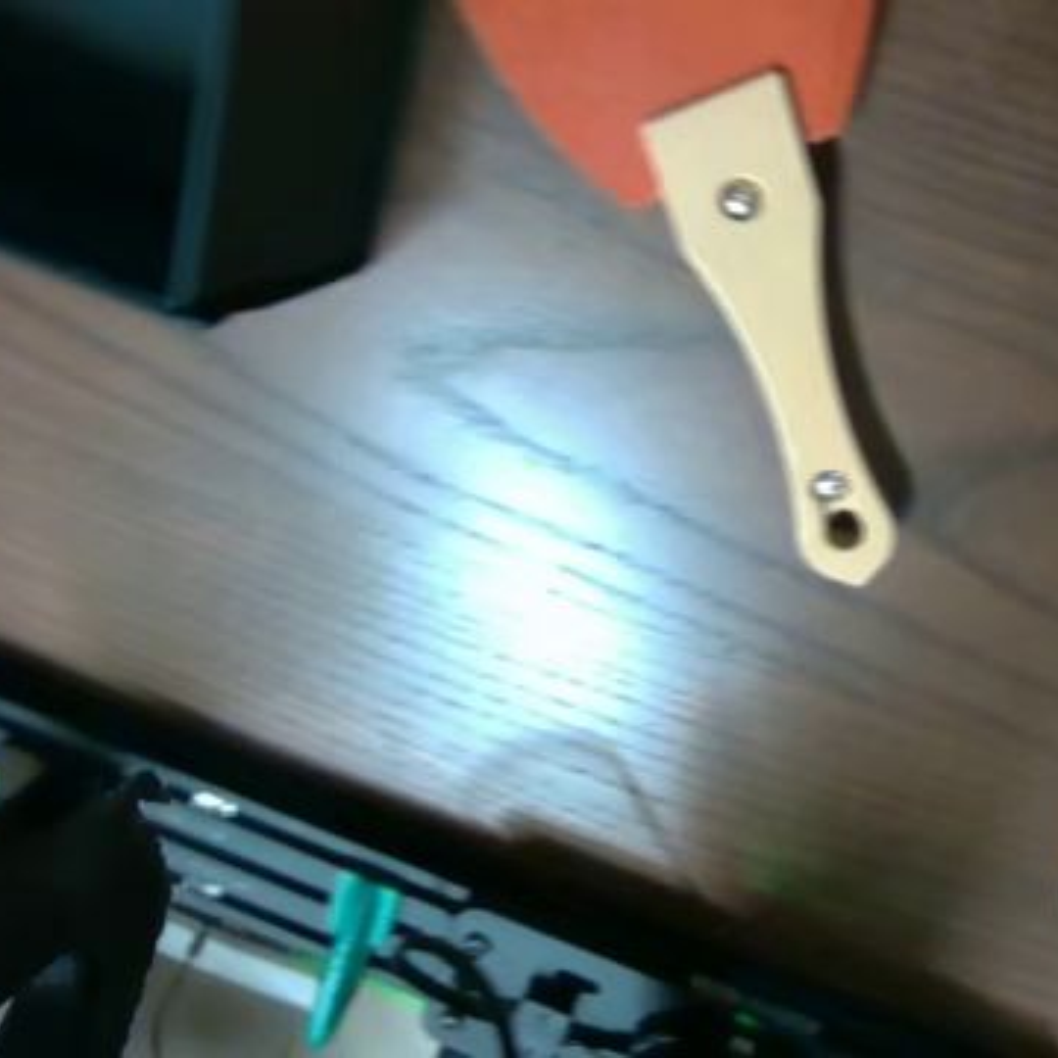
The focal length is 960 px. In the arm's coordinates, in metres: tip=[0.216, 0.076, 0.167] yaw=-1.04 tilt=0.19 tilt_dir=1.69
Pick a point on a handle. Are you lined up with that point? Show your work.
Handle: pixel (724, 145)
Where the gripper would land: (728, 428)
Error right in the image ≈ -0.003 m
Error up in the image ≈ 0.072 m
Image right, in the arm's axes = (cos(yaw), sin(yaw)) = (cos(-1.04), sin(-1.04)) = (0.506, -0.862)
Image up, in the arm's axes = (-sin(yaw), cos(yaw)) = (0.862, 0.506)
Move = error right × image right + error up × image up = -0.003 × (0.506, -0.862) + 0.072 × (0.862, 0.506) = (0.061, 0.039) m
New position = tip + move = (0.216, 0.076) + (0.061, 0.039) = (0.277, 0.115) m
Distance to move = √(0.061² + 0.039²) = 0.072 m
Lined up (within 0.02 m)? 0.072 ≥ 0.02, so no
